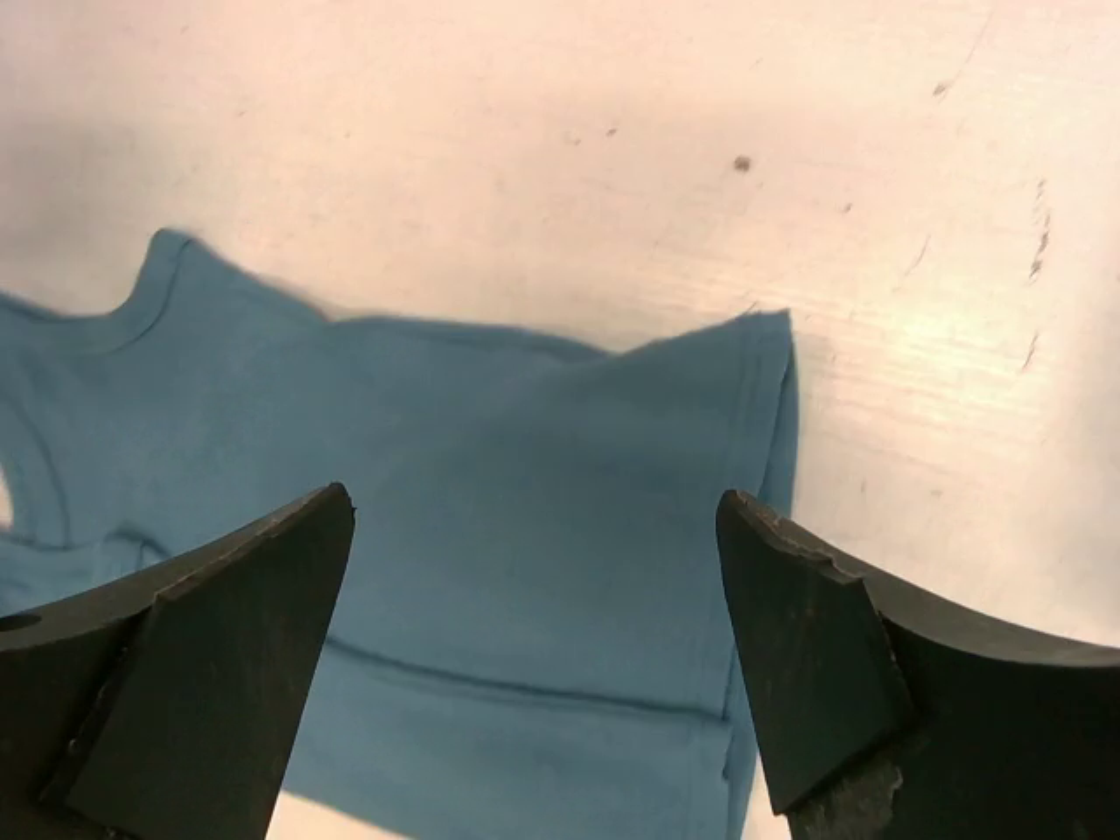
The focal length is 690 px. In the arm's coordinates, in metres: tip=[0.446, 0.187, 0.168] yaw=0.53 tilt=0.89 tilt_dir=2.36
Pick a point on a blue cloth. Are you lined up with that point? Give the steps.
Blue cloth: at (527, 678)
Going straight down, the gripper lands at: (651, 458)
Gap right in the picture ≈ -0.057 m
Gap up in the picture ≈ -0.105 m
Picture right, in the arm's axes = (cos(yaw), sin(yaw)) = (cos(0.53), sin(0.53)) = (0.863, 0.506)
Picture up, in the arm's axes = (-sin(yaw), cos(yaw)) = (-0.506, 0.863)
Move = gap right × picture right + gap up × picture up = -0.057 × (0.863, 0.506) + (-0.105) × (-0.506, 0.863) = (0.004, -0.119) m
New position = tip + move = (0.446, 0.187) + (0.004, -0.119) = (0.450, 0.068) m
Distance to move = √(0.004² + (-0.119)²) = 0.119 m
Lined up (within 0.02 m)? 0.119 ≥ 0.02, so no
